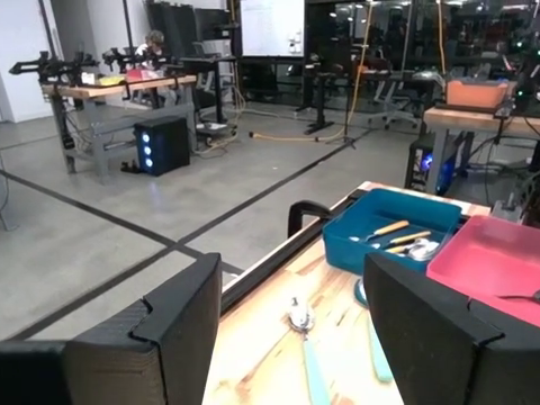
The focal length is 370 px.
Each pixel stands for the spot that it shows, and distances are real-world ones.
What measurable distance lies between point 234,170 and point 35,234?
1.779 metres

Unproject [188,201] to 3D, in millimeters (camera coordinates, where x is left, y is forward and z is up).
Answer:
(662, 2936, 5)

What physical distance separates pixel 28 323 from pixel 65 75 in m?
2.498

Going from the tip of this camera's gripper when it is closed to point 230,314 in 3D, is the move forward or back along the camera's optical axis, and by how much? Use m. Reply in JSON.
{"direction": "forward", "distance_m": 0.433}

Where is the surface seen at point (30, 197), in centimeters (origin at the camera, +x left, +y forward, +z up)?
(206.7, 306.3, 4.4)

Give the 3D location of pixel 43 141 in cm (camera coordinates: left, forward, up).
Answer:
(298.5, 467.6, 80.8)

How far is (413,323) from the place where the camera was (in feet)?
0.259

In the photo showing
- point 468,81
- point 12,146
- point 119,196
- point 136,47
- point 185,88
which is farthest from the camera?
point 12,146

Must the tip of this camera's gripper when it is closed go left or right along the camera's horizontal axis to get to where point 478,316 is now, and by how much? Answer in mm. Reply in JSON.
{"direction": "right", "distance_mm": 32}

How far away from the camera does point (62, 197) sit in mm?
3061

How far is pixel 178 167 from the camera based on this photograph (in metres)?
3.615

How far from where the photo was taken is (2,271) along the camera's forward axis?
208.5cm

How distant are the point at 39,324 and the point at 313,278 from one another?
1645 millimetres

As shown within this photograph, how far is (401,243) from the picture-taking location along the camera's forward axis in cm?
71.8

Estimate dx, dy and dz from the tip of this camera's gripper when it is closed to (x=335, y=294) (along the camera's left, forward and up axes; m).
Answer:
(-0.099, 0.479, -0.128)

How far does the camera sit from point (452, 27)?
435.7cm

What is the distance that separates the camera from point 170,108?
11.841ft

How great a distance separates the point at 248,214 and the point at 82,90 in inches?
69.31

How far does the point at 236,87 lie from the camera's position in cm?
561.6

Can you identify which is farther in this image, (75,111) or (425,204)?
(75,111)

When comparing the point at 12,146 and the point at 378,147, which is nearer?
the point at 378,147

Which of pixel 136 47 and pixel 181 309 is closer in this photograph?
pixel 181 309

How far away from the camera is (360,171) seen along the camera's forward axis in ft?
11.385

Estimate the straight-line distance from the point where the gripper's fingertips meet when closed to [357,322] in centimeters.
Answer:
46.2

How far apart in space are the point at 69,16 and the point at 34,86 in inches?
48.50

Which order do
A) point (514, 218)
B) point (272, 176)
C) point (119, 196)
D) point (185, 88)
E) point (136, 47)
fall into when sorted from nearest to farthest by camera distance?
point (514, 218)
point (119, 196)
point (272, 176)
point (185, 88)
point (136, 47)

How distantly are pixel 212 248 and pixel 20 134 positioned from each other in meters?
4.414
